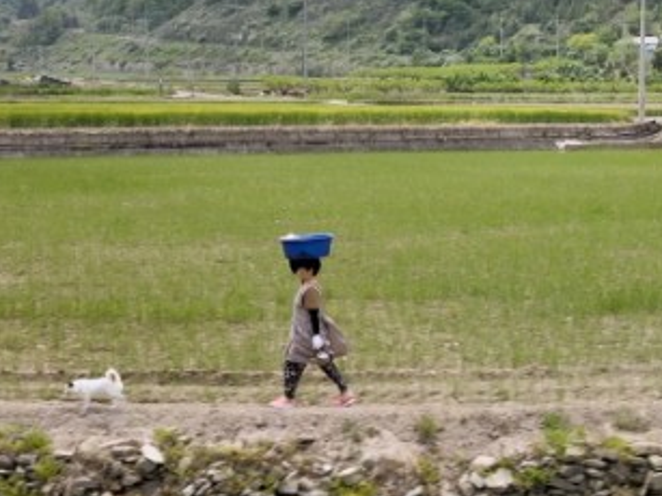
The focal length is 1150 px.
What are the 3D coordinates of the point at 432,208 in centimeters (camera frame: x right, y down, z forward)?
(242, -95, 2738)

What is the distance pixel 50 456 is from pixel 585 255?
1199 centimetres

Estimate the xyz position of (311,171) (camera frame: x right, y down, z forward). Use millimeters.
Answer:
(-636, -2592, 39053)

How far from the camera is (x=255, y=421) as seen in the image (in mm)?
10256

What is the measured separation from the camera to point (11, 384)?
1227cm

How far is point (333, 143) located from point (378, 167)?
923 cm

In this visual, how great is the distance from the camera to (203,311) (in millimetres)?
15459

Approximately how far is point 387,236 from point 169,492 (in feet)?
44.2

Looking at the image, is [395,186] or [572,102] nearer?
[395,186]

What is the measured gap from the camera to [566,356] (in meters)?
12.8

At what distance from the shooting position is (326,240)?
36.2ft

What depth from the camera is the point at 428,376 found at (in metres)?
12.2

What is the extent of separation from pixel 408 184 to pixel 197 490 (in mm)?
24740

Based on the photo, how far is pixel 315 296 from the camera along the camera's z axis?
11.1m

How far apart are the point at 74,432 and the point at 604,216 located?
56.2ft

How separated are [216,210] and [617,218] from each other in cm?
925

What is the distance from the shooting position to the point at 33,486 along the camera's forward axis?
32.1 feet

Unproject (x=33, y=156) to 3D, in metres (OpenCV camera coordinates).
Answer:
(-11.76, -3.67, 46.85)

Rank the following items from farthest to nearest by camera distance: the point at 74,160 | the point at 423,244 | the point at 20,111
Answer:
the point at 20,111
the point at 74,160
the point at 423,244

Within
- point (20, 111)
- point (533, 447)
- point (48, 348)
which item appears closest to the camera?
point (533, 447)

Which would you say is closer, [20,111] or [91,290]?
[91,290]

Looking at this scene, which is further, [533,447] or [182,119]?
[182,119]

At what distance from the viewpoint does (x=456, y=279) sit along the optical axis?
17.7 m
